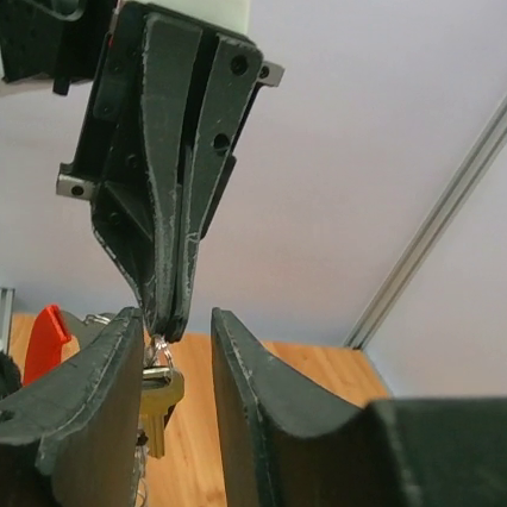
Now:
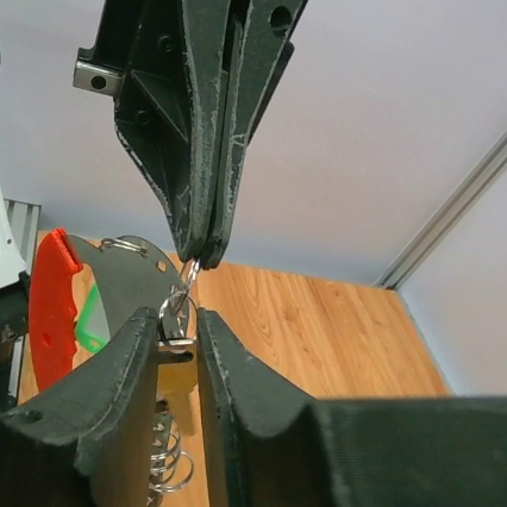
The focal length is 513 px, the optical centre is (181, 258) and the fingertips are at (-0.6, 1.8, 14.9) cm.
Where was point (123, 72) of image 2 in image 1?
[97, 182]
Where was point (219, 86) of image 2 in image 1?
[175, 196]
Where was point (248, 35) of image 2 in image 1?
[196, 156]
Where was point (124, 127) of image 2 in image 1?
[100, 227]
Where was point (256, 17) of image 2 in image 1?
[202, 142]
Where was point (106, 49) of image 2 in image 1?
[83, 164]
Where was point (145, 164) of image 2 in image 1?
[118, 257]
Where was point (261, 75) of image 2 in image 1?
[208, 186]
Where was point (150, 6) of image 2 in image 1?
[119, 134]
